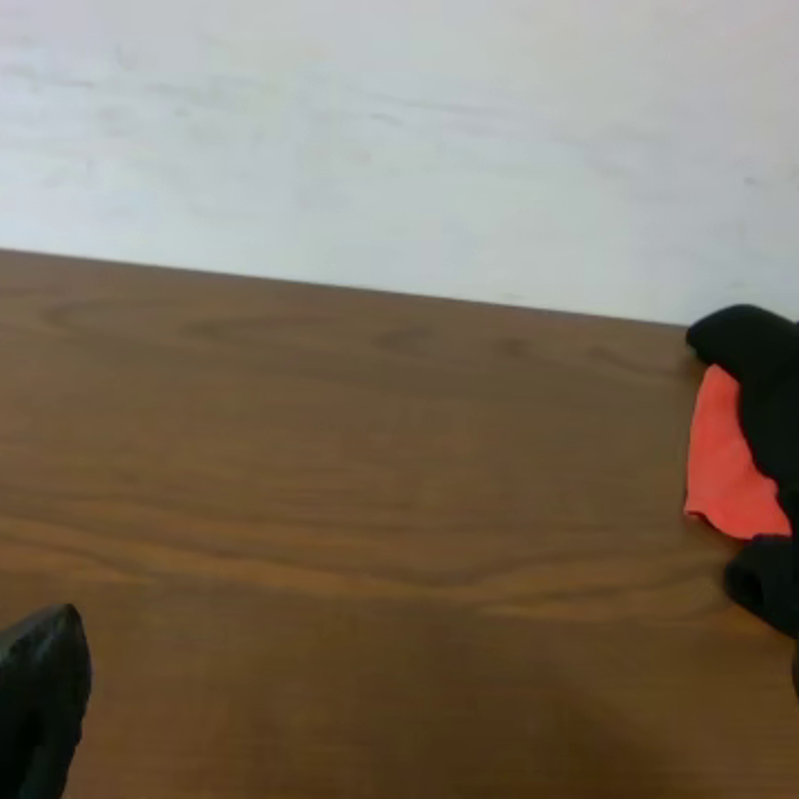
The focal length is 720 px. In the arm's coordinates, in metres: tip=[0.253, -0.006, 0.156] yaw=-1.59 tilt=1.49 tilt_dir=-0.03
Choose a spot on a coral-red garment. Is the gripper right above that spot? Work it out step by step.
Coral-red garment: at (731, 489)
Where the gripper would land: below the picture
Gap right in the picture ≈ 0.183 m
Gap up in the picture ≈ 0.270 m
Picture right, in the arm's axes = (cos(yaw), sin(yaw)) = (cos(-1.59), sin(-1.59)) = (-0.019, -1.000)
Picture up, in the arm's axes = (-sin(yaw), cos(yaw)) = (1.000, -0.019)
Move = gap right × picture right + gap up × picture up = 0.183 × (-0.019, -1.000) + 0.270 × (1.000, -0.019) = (0.267, -0.188) m
Goal = tip + move = (0.253, -0.006) + (0.267, -0.188) = (0.520, -0.194) m
Distance to move = √(0.267² + (-0.188)²) = 0.327 m
Lined up (within 0.02 m)? 0.327 ≥ 0.02, so no
